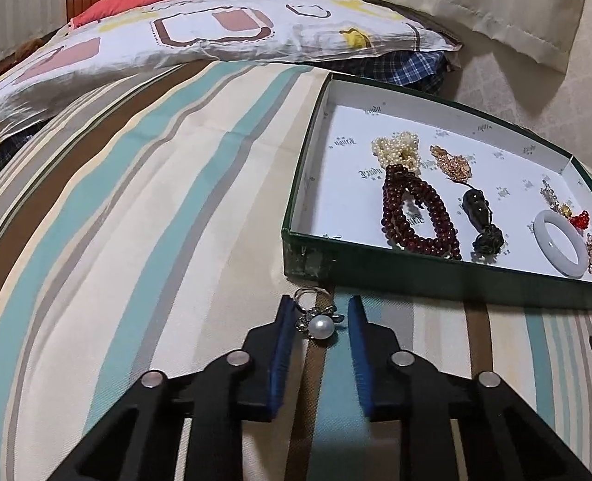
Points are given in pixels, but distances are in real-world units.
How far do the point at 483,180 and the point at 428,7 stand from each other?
32.98 inches

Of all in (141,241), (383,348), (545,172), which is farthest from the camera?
(545,172)

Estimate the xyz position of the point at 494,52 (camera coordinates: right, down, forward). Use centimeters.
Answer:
(62.2, -61.0, 59.4)

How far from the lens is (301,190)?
0.15 m

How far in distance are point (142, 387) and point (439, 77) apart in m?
1.11

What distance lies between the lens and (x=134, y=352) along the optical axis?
4.29 inches

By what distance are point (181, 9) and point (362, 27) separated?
496 millimetres

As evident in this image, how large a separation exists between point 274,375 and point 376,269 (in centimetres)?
6.7

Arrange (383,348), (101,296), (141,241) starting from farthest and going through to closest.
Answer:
(141,241)
(101,296)
(383,348)

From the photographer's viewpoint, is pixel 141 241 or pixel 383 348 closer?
pixel 383 348

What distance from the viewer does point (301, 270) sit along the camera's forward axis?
0.431 ft

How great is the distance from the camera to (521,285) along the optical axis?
0.11 metres

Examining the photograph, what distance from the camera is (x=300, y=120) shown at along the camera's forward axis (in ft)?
0.78

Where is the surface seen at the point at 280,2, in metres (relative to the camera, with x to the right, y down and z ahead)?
(-0.066, -0.687, 0.610)

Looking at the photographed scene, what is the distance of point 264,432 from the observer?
95 millimetres

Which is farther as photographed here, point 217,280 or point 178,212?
point 178,212

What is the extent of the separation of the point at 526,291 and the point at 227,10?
74.9 cm

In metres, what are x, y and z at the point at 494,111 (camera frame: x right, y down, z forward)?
(0.660, -0.441, 0.717)

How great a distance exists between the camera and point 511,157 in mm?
244

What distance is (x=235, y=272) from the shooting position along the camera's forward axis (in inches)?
5.51

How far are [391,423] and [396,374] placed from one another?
0.05 m

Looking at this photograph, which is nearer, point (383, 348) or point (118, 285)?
point (383, 348)

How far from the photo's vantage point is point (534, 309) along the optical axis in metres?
0.13
